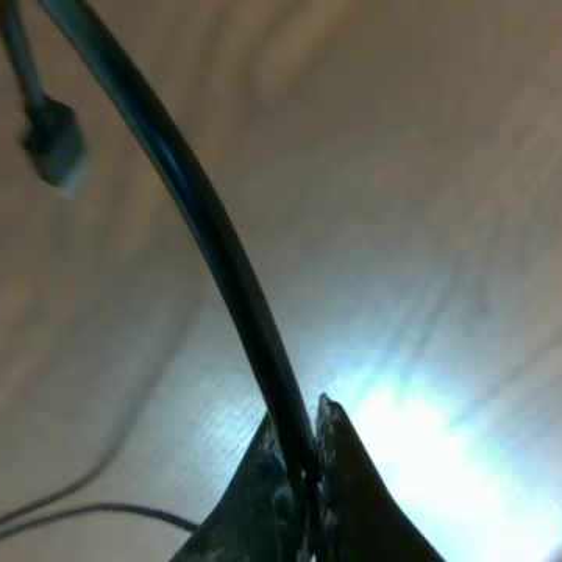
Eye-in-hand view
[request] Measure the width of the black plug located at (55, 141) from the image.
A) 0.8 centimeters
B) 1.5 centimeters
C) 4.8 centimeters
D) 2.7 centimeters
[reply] D
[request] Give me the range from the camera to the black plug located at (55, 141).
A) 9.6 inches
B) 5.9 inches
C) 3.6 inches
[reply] A
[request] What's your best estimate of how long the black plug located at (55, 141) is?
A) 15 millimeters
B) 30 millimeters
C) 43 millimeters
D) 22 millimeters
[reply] C
